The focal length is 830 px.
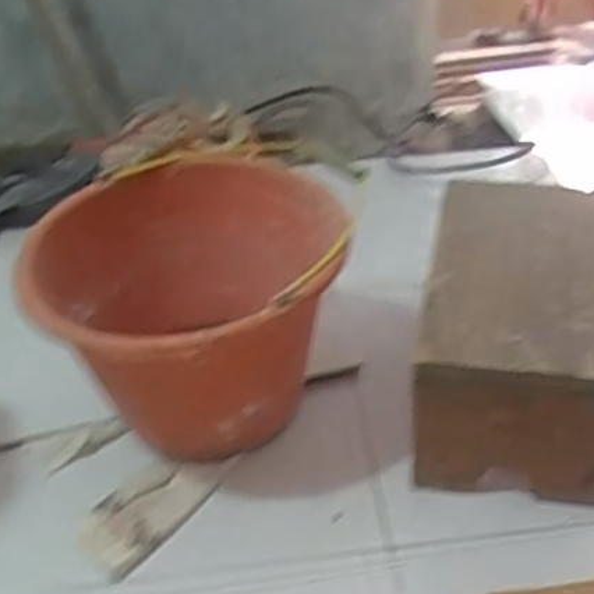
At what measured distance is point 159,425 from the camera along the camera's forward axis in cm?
73.3

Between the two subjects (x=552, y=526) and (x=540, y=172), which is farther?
(x=540, y=172)

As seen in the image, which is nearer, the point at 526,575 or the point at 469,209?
the point at 526,575

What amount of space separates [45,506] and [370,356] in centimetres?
34.4

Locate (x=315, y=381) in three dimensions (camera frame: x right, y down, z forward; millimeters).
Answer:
(20, 89, 872)

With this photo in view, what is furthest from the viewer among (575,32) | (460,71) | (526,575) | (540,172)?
(575,32)

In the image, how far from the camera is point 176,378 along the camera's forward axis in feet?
2.165

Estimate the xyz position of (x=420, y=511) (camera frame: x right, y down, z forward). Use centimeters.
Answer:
(10.8, 18.8, 72.0)

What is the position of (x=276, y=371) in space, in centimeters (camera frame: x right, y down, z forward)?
(-1.7, 6.5, 71.7)

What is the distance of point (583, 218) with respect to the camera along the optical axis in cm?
87.8

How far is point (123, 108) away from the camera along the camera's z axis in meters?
1.458

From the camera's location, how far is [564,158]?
1.364 meters

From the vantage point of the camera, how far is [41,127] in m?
1.513

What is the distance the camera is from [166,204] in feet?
2.774

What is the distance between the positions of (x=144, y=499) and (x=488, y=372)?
0.317 metres

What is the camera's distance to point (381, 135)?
1528 millimetres

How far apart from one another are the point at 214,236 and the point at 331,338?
0.160 m

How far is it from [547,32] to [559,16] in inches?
2.20

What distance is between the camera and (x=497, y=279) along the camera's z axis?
2.485 feet

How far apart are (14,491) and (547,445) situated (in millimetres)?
480

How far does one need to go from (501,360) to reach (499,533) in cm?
15.6

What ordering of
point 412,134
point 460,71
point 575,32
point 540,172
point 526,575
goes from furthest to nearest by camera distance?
point 575,32, point 460,71, point 412,134, point 540,172, point 526,575

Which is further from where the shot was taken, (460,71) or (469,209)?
(460,71)
